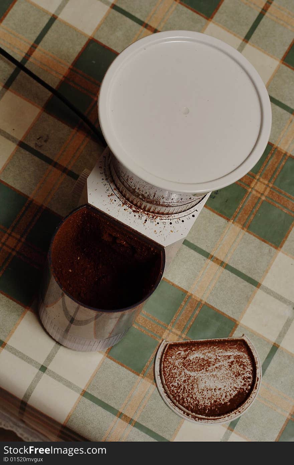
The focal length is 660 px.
Please tell me the depth of the electric coffee grinder at 159,163 as seen from the camera. Report lengths in inches. Round it. Reply in plain English.
Answer: Somewhere near 18 inches.
Depth reading at pixel 170,109 in inches? Round it. Reply in plain English.
Answer: Maybe 18 inches.
For this photo, is pixel 5,162 or pixel 152,77 closer to the camera? Reply in plain English.
Answer: pixel 152,77
